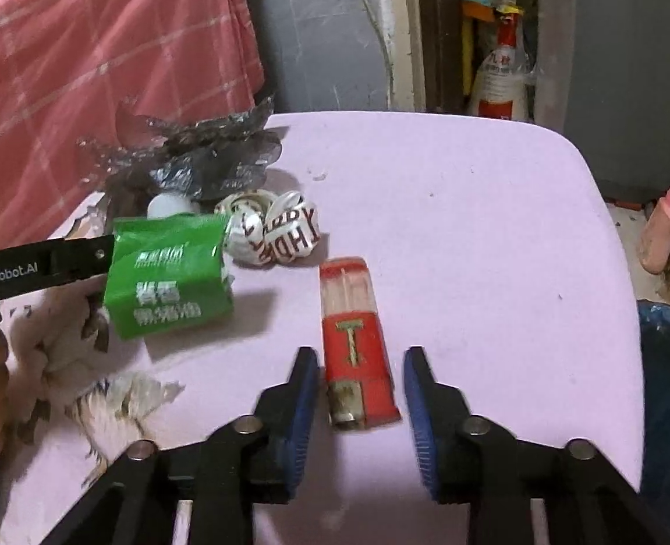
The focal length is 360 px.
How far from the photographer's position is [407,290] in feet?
0.512

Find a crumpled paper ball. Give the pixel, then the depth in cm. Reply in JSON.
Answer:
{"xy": [274, 232], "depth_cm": 17.0}

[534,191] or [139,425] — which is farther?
[534,191]

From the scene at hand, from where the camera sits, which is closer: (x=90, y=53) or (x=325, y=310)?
(x=325, y=310)

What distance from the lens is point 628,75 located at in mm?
560

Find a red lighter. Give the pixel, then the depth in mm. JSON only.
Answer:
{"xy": [358, 336], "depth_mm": 133}

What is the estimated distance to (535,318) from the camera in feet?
0.432

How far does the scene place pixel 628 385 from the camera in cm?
9.9

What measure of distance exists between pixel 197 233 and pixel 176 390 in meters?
0.066

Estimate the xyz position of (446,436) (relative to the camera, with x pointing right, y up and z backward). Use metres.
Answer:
(0.026, -0.039, -0.075)

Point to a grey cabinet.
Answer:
(632, 51)

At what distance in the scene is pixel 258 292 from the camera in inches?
6.77

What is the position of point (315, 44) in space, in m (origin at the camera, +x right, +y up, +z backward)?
(-0.039, 0.400, -0.538)

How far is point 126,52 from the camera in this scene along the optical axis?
0.303 m

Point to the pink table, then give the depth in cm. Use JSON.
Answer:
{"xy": [446, 202], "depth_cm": 19.7}

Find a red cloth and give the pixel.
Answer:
(67,51)

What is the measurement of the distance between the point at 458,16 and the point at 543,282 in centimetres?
130.3

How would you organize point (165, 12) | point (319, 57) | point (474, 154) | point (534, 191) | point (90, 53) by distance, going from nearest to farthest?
point (534, 191)
point (474, 154)
point (90, 53)
point (165, 12)
point (319, 57)

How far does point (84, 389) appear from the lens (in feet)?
0.452

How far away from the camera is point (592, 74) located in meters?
0.617

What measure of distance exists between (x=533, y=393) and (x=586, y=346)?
3.3 cm

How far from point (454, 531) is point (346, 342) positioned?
7.9 cm
